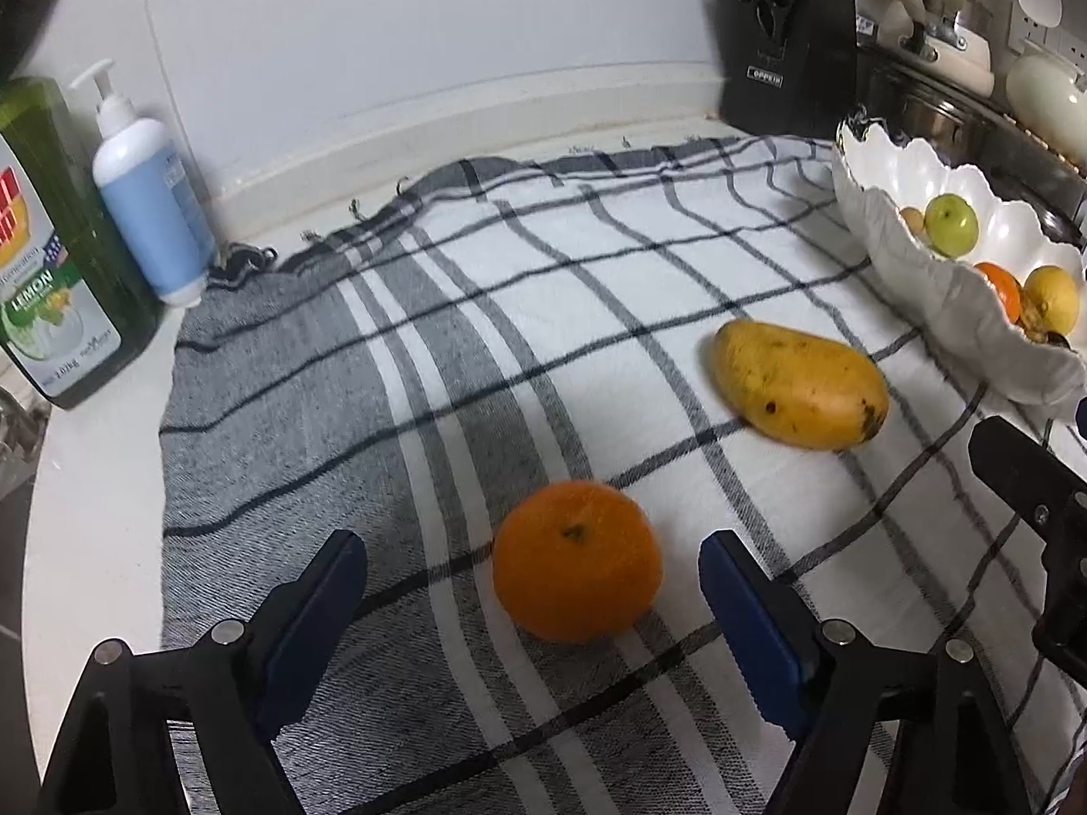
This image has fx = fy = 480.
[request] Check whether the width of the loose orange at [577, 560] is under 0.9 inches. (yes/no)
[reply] No
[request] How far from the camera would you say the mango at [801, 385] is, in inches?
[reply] 5.8
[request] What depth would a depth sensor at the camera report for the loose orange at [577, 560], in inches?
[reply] 4.4
